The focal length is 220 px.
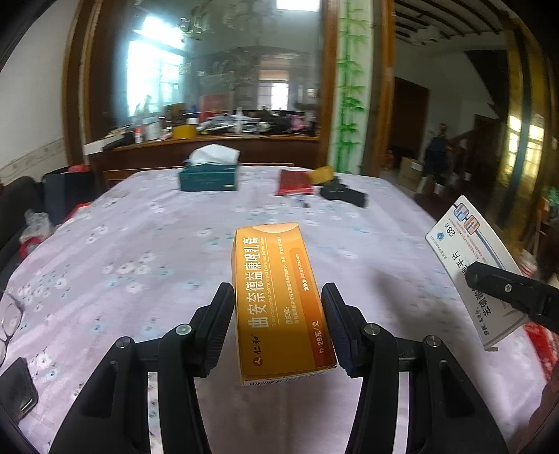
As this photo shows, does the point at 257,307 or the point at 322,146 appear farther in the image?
the point at 322,146

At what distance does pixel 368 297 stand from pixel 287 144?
0.71m

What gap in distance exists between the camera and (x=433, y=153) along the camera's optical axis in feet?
6.93

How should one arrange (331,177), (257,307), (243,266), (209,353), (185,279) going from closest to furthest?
(209,353)
(257,307)
(243,266)
(185,279)
(331,177)

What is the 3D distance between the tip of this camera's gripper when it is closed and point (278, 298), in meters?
0.02

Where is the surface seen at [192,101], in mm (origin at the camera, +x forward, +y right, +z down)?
(828, -408, -622)

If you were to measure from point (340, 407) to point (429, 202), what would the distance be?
10.146 ft

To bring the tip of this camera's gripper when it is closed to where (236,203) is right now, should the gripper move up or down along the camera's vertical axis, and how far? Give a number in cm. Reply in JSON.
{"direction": "up", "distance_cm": 9.5}

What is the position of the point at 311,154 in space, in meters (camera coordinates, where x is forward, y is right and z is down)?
(0.835, 0.137, -0.320)

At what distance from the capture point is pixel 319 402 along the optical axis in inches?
5.25

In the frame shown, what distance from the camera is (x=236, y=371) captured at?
0.16 meters

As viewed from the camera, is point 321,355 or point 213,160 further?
point 213,160

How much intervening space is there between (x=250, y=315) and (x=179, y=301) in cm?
15.5

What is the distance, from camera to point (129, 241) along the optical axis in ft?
0.99

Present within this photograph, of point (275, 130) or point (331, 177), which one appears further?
point (275, 130)

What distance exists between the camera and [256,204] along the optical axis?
437 mm

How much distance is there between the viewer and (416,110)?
339.8 centimetres

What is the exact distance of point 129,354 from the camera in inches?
2.18

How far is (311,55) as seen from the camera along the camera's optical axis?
721 millimetres

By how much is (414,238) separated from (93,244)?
0.60m

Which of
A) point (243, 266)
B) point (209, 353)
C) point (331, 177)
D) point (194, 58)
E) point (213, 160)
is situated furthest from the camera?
point (194, 58)

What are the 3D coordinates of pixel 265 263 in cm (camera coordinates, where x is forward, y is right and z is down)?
(13.0, -0.8, 1.9)

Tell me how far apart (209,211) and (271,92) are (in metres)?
0.73

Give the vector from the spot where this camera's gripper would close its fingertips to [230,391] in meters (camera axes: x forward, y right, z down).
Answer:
(0.009, -0.040, 0.097)

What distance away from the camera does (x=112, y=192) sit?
0.48m

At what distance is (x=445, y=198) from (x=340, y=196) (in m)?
2.80

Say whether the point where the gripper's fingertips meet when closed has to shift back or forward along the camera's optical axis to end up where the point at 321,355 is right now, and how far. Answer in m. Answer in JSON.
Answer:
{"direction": "back", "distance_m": 0.041}
